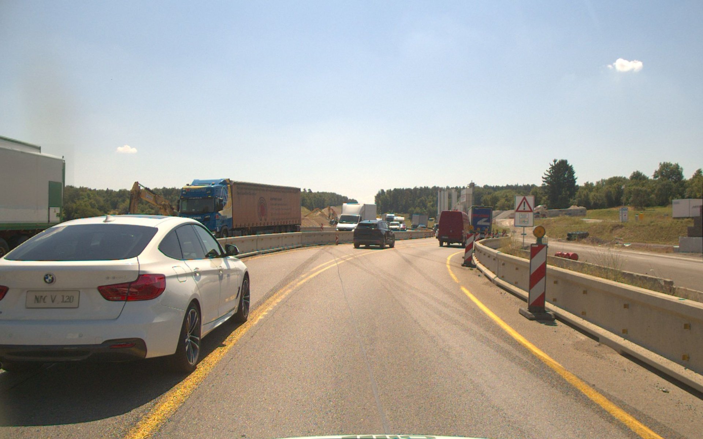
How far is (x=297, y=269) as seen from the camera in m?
18.4

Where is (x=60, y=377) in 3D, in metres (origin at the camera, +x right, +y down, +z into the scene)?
(-1.99, 1.04, 3.97)

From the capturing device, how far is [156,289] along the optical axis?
488cm

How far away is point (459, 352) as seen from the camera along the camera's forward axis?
23.3 feet

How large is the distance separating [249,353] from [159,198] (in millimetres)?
49492

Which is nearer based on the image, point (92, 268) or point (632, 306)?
point (92, 268)

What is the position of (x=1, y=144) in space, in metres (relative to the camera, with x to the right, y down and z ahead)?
(-9.22, -1.77, 15.32)

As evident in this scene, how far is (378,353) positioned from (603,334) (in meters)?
3.27

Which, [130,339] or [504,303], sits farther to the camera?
[504,303]

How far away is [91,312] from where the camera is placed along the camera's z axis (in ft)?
13.5

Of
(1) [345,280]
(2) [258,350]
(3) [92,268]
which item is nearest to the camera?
(3) [92,268]

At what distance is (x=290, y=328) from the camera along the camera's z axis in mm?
8467

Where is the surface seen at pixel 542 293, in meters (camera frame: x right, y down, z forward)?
(3.16, 1.26, 10.11)

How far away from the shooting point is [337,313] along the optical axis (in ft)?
32.3

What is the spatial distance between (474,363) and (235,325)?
10.4 ft

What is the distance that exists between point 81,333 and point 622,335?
6.37m

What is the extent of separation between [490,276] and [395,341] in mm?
10532

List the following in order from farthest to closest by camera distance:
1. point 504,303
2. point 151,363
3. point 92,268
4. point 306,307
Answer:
point 504,303 → point 306,307 → point 151,363 → point 92,268

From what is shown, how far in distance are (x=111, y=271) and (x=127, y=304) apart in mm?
277

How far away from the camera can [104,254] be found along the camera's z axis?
446 cm

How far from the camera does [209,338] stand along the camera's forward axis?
644cm

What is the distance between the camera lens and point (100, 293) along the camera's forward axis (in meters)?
4.15

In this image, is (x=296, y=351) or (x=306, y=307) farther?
(x=306, y=307)
